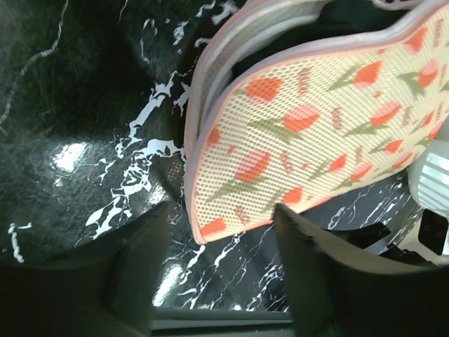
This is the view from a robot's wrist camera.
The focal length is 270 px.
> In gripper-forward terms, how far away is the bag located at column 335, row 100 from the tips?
3.0 inches
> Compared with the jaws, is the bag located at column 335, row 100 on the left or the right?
right
